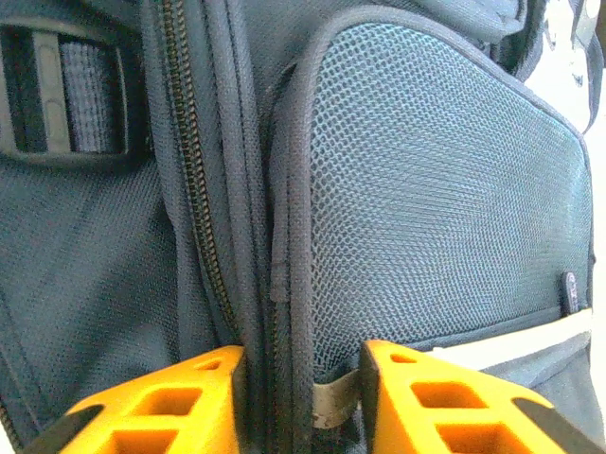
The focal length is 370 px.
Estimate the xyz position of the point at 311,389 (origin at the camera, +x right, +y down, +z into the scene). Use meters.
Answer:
(0.003, 0.038, 0.086)

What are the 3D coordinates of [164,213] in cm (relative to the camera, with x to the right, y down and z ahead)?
(-3.4, -0.3, 9.4)

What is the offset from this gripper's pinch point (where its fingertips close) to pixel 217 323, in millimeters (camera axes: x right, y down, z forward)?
(-23, -10, 1)

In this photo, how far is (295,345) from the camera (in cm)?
8.5

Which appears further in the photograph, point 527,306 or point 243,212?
point 527,306

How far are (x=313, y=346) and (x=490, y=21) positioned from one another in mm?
129

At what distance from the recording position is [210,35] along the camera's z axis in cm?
8.3

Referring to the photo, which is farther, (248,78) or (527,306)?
(527,306)

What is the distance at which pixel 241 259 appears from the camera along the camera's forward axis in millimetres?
88

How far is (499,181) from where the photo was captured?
0.452 ft

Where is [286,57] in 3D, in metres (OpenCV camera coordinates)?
(-0.003, -0.044, 0.096)

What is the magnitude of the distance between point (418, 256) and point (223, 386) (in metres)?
0.068

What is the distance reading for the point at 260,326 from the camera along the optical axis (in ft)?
0.290

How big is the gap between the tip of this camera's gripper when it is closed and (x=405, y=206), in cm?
5.1

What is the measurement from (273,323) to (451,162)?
0.076 meters

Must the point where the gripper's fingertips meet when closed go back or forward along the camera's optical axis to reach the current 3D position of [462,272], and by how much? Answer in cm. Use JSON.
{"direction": "forward", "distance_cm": 3.2}

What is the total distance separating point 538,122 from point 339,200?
0.116 meters

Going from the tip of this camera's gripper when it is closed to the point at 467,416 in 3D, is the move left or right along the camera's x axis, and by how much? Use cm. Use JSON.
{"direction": "right", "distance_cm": 2.5}

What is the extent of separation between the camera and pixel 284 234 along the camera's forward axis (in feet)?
0.289

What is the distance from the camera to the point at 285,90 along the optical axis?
93mm

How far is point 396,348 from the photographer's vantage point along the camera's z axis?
83 mm

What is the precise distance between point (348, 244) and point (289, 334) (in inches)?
1.04

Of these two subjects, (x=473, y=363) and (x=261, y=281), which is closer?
(x=261, y=281)

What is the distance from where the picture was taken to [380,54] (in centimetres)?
9.9

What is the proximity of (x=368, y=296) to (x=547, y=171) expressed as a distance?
122 mm
